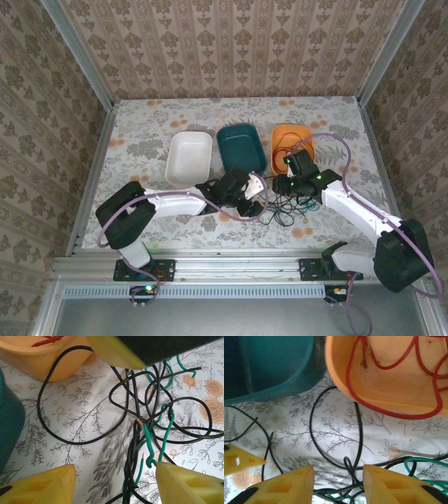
Which way and how far, horizontally and vertically, to line the fingers up with the orange tray seen at (339, 374), in centimetres? Round it.

Right 0 cm, up 6 cm

Tool tip moves 2.4 cm along its heading. Still short of the orange tray seen at (339, 374) afterwards?

Yes

